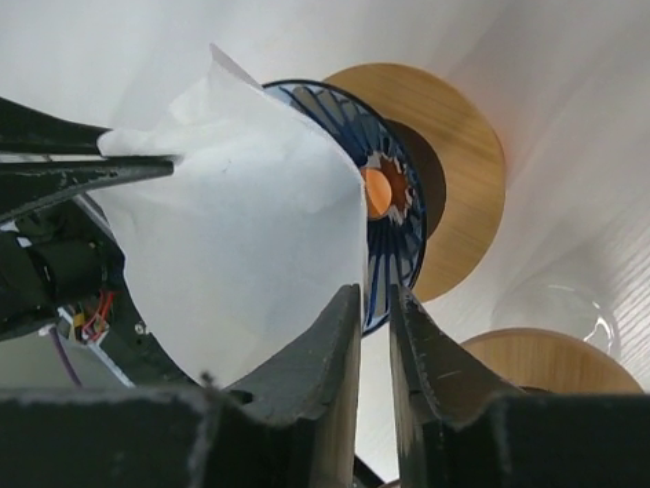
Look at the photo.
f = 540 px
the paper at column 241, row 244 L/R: left
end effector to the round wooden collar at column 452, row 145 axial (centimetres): 11
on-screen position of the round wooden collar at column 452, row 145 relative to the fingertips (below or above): above
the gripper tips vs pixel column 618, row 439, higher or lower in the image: higher
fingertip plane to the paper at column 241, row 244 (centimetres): 3
